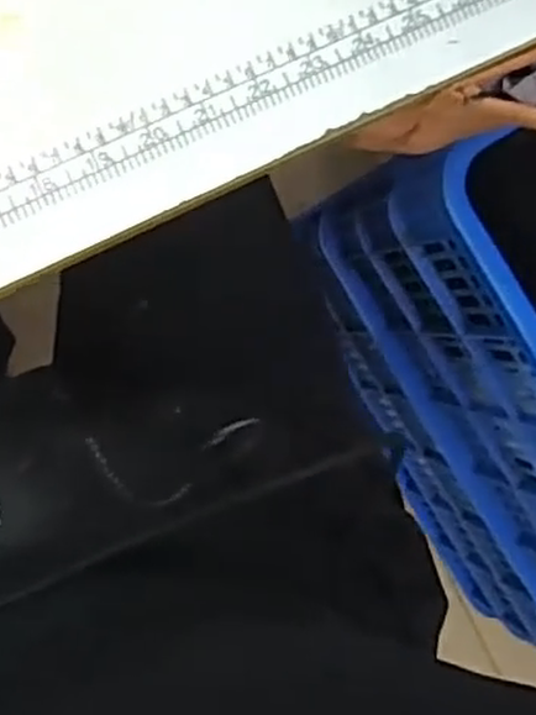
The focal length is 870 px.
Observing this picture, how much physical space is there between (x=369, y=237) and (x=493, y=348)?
0.153 m

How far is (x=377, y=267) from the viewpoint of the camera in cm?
78.5

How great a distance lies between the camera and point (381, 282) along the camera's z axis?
80.6cm

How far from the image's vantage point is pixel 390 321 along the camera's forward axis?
2.783 feet

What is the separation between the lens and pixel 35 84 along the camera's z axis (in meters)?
0.339

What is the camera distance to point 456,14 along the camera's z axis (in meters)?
0.376

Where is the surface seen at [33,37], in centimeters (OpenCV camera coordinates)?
(-9.6, -13.1, 33.8)

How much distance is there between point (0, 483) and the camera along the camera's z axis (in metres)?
0.468

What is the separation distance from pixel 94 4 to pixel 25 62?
0.038 m

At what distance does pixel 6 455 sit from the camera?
0.477 metres

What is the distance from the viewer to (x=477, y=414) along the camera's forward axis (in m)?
0.796

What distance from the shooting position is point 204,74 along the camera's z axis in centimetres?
35.4

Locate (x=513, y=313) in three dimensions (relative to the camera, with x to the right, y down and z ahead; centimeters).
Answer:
(15.8, -3.1, 59.2)

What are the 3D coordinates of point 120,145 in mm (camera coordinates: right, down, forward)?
(-61, -88, 348)
